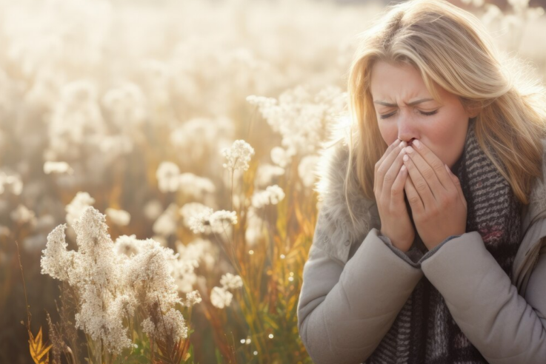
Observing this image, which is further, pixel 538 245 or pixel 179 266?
pixel 179 266

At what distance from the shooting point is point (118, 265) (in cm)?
187

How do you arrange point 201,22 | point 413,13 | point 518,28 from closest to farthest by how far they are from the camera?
point 413,13 < point 518,28 < point 201,22

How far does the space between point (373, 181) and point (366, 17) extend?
10724mm

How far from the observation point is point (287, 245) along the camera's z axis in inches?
112

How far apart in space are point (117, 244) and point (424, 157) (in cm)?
108

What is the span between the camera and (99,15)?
7.27 meters

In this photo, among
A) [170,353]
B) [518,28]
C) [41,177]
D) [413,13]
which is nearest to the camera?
[170,353]

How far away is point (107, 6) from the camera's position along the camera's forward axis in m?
7.44

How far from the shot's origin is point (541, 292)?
196 cm

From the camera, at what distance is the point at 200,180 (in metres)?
3.78

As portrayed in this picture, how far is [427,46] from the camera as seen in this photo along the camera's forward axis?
6.92 feet

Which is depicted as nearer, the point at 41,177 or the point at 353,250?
the point at 353,250

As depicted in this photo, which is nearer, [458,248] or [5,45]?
[458,248]

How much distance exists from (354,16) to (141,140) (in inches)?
357

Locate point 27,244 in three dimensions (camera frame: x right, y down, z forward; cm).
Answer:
(-142, 36, 357)

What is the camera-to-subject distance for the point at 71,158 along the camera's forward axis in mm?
4963

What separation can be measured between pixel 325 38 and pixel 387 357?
8.62 metres

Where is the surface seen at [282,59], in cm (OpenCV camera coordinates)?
(12, -158, 808)

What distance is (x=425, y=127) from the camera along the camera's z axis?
2125 mm

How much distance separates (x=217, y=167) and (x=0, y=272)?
1910mm

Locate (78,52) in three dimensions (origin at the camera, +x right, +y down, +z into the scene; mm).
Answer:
(-2119, -1410, 6792)

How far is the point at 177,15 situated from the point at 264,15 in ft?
9.57
